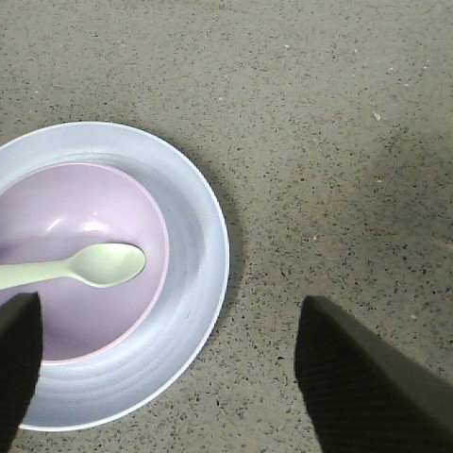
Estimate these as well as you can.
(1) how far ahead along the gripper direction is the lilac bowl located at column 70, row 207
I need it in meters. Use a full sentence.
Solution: Along where the gripper points, the separation between its tips and the lilac bowl located at column 70, row 207 is 0.228 m.
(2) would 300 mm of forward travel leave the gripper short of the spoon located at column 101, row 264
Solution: No.
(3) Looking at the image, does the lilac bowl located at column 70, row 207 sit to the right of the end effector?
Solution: No.
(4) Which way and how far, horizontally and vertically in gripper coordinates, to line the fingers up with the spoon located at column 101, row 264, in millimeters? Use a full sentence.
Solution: To center the spoon located at column 101, row 264 on the tool axis, the gripper moves 50 mm to the left and 86 mm down.
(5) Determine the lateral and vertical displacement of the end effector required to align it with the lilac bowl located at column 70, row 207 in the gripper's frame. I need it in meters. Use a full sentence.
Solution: The alignment correction needed for the lilac bowl located at column 70, row 207 in the gripper's own frame is 0.076 m to the left and 0.055 m down.
